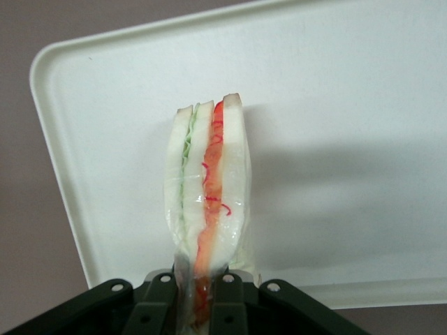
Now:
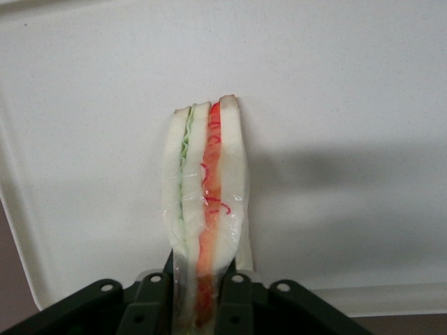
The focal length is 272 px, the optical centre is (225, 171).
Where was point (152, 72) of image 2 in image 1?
[200, 98]
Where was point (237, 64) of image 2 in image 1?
[274, 92]
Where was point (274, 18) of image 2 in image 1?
[306, 53]
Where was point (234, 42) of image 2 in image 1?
[272, 73]
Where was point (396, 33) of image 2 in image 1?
[410, 67]
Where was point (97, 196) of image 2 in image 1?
[148, 204]
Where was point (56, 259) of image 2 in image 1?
[109, 258]
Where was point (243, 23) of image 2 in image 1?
[280, 57]
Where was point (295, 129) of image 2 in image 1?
[323, 146]
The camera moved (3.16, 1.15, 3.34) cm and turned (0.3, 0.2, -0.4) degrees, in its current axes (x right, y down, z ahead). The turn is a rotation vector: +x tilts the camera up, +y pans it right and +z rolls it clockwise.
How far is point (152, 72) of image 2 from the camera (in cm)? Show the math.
Match in image 1: (200, 98)
Lens distortion: small
Without the rotation = (200, 98) rotated by (-0.3, -0.2, 0.4) degrees = (200, 99)
Shift in x = 200 - 152 = 48 px
Pixels from centre = 200 - 225 = -25 px
Depth = (focal length × move right - pixels from centre × move ahead) / shift = (272 × 3.16 - (-25) × 3.34) / 48 = (859.52 - (-83.5)) / 48 = 943.02 / 48 = 19.6 cm
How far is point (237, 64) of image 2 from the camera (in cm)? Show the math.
Match in image 1: (274, 92)
Lens distortion: small
Without the rotation = (274, 92) rotated by (-0.3, -0.2, 0.4) degrees = (273, 94)
Shift in x = 273 - 237 = 36 px
Pixels from centre = 273 - 225 = 48 px
Depth = (focal length × move right - pixels from centre × move ahead) / shift = (272 × 3.16 - 48 × 3.34) / 36 = (859.52 - 160.32) / 36 = 699.2 / 36 = 19.4 cm
